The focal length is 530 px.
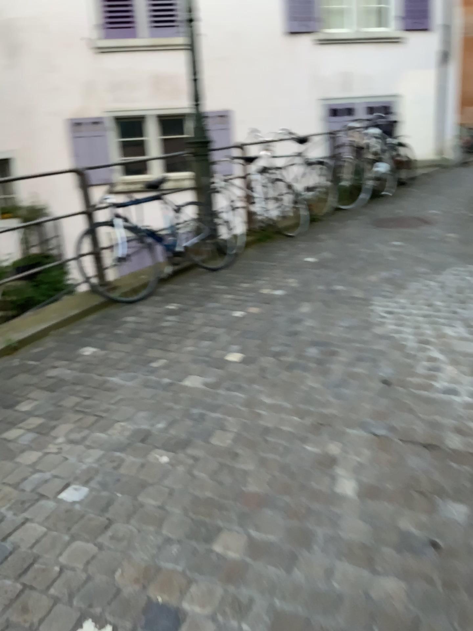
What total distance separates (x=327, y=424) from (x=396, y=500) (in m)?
0.54

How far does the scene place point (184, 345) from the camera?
10.5 feet

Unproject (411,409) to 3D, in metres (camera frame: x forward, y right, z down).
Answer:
(2.33, 0.78, 0.45)

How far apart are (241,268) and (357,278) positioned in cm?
112

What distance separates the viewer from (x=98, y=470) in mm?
2047

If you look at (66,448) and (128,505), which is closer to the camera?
(128,505)

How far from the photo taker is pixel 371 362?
281 centimetres

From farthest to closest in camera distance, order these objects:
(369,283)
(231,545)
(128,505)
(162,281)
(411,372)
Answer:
1. (162,281)
2. (369,283)
3. (411,372)
4. (128,505)
5. (231,545)

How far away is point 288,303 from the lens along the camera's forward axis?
3.83 metres

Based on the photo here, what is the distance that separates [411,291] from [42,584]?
3104 millimetres

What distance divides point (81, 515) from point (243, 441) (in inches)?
27.5

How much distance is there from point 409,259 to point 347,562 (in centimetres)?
353

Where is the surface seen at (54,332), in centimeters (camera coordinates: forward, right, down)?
(356, -122, 16)

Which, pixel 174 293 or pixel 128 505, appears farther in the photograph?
pixel 174 293

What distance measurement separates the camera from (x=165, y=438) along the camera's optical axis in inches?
88.0

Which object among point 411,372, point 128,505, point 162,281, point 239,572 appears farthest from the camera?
point 162,281

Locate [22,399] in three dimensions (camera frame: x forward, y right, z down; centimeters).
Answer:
(266, -108, 46)

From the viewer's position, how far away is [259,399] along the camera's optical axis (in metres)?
2.52

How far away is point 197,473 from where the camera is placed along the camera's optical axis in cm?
200

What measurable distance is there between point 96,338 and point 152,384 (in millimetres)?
873

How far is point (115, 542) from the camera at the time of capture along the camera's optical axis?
1684 millimetres

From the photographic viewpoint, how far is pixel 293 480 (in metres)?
1.92

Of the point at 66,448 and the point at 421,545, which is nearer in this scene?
the point at 421,545
